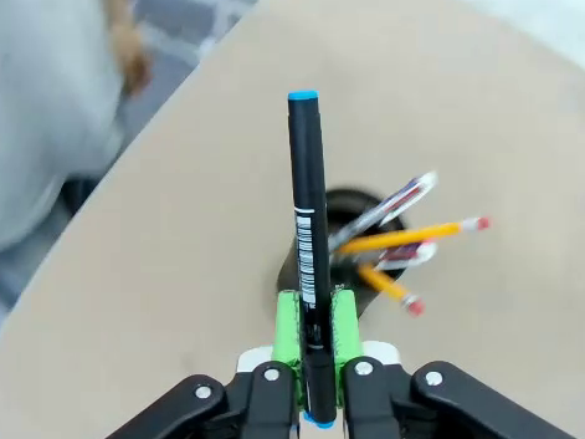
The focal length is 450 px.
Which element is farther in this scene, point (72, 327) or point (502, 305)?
point (502, 305)

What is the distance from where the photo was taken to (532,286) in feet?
1.400

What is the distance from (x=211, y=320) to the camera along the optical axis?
0.357m

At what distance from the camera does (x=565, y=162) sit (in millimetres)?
534

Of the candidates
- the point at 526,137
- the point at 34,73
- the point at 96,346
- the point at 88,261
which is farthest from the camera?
the point at 526,137

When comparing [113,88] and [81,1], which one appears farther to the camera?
[113,88]

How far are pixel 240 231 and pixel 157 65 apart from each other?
1.473 m

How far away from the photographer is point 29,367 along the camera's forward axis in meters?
0.306

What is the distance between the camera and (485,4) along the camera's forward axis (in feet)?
4.729

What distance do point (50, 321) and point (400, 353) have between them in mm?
296

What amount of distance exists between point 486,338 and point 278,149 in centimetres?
27.5

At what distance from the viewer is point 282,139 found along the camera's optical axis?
0.456m

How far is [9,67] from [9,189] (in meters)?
0.144

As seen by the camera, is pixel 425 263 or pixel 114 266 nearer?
pixel 114 266

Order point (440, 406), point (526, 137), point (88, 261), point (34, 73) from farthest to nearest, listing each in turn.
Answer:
1. point (526, 137)
2. point (34, 73)
3. point (88, 261)
4. point (440, 406)

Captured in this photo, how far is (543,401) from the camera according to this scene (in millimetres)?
364

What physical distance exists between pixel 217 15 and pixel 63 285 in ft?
3.221

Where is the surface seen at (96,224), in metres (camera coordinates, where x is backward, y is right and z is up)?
(-0.376, -0.175, -0.006)

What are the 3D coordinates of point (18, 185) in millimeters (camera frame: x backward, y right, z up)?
(-446, -312, 35)

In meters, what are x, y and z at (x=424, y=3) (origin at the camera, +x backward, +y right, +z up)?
(-0.643, 0.211, 0.345)

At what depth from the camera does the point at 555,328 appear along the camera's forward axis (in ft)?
1.332

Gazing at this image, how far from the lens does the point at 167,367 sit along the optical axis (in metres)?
0.332

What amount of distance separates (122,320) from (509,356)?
1.149 ft
